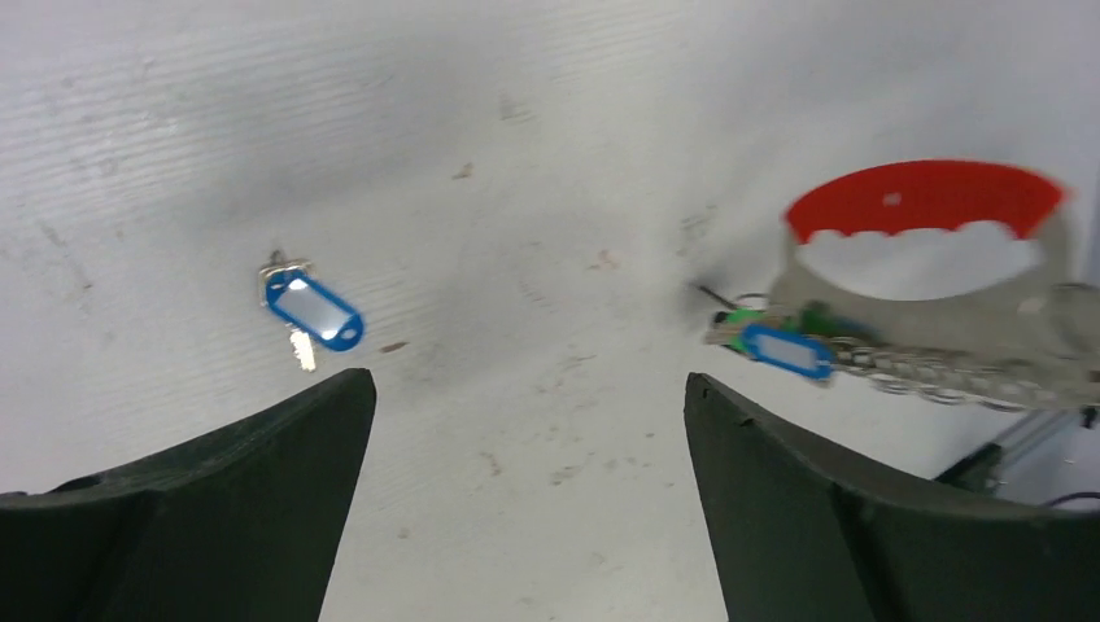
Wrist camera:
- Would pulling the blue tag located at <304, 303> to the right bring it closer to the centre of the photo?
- yes
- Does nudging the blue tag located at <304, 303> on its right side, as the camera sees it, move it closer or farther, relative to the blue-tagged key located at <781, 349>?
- farther
